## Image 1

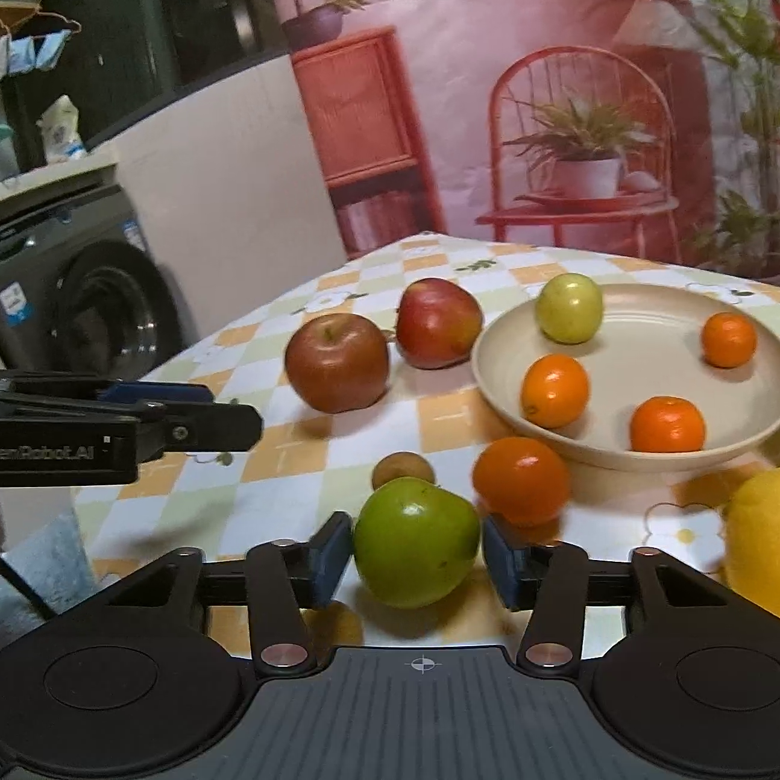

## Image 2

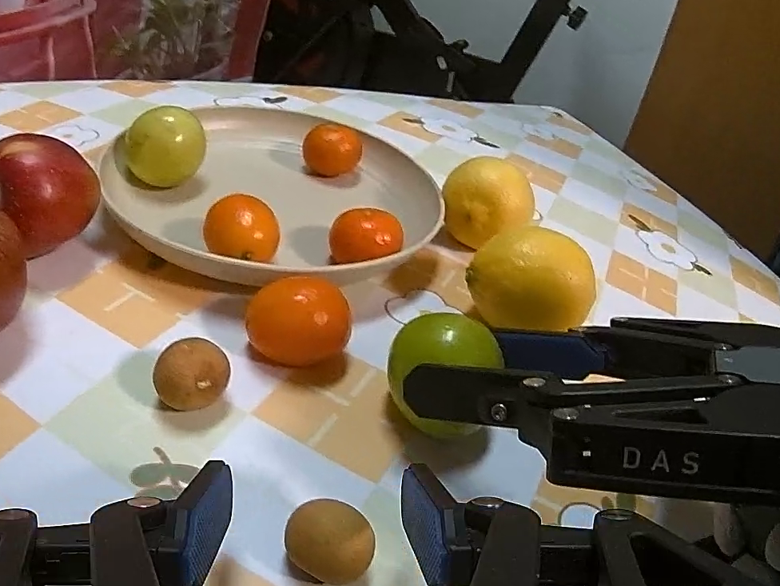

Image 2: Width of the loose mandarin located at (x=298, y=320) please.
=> About 4.4 centimetres.
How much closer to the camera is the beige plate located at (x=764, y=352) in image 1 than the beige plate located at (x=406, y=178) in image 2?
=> 15.5 centimetres.
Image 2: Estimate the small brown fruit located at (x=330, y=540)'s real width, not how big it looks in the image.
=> About 2.8 centimetres.
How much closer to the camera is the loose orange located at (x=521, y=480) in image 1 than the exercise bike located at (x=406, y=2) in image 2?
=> 104.8 centimetres.
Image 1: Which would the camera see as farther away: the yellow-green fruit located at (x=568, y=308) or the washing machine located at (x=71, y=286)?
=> The washing machine.
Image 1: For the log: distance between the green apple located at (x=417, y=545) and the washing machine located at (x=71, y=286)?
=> About 108.8 centimetres.
